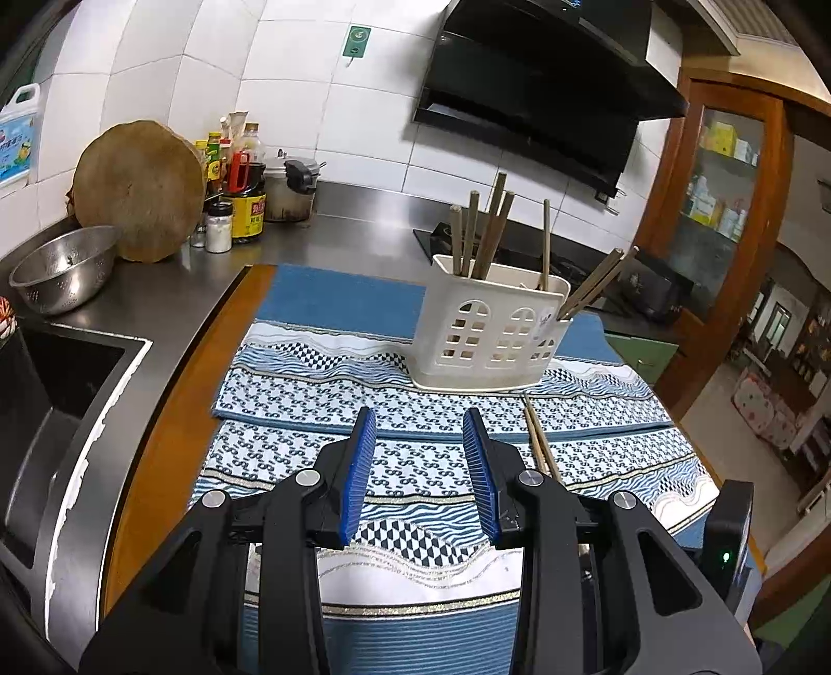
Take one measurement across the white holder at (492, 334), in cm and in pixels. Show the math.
Physical size ≈ 15.8 cm
Edge pixels: (478, 391), (503, 265)
Apparent size = sqrt((503 - 478)^2 + (391 - 265)^2) = 128 px
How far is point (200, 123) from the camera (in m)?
0.574
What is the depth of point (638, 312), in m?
1.047
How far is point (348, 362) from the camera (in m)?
0.367
